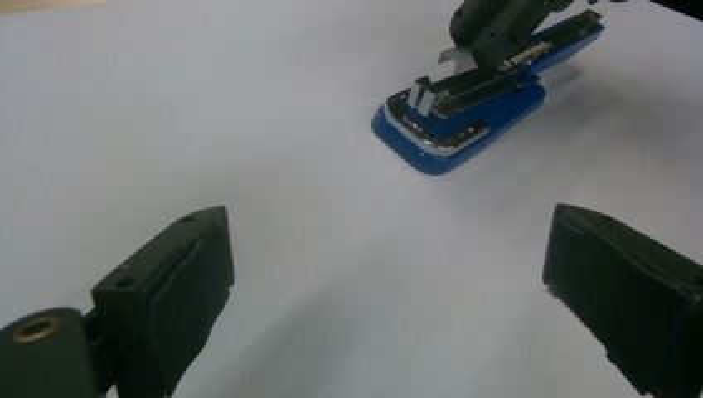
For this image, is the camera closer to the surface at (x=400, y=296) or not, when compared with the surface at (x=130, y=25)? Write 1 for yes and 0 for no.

1

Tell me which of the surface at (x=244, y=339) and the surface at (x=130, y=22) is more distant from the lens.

surface at (x=130, y=22)

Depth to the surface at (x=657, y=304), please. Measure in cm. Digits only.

6.2

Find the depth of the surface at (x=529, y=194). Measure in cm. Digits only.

20.5

